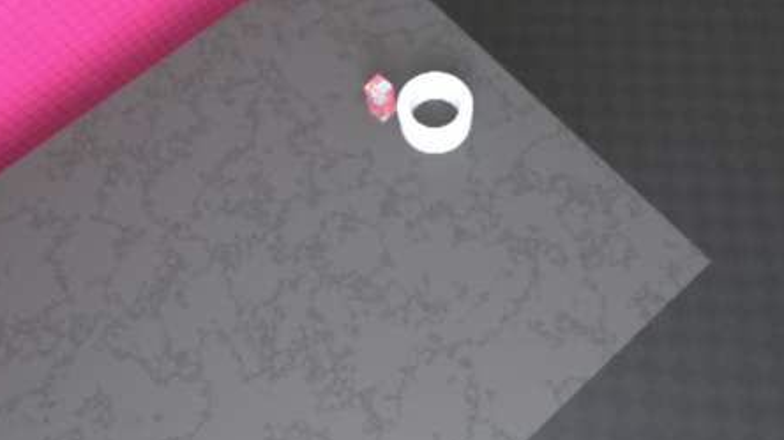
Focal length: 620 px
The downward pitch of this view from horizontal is 72°.
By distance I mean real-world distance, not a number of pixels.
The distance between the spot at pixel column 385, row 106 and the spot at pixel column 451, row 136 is 10.8 centimeters.
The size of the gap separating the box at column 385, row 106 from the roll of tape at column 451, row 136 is 1.0 centimeters.
